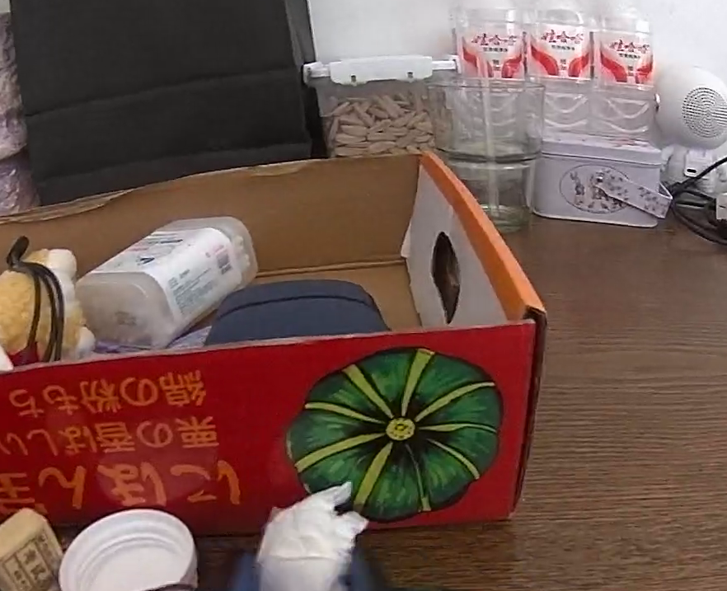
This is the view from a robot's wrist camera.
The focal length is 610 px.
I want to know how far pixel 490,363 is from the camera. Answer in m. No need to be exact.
around 0.15 m
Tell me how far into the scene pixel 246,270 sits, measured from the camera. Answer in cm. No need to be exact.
around 34 cm
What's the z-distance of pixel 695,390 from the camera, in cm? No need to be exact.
around 24 cm
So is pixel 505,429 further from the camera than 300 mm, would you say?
no
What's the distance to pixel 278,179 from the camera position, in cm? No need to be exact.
around 36 cm
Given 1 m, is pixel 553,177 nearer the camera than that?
yes
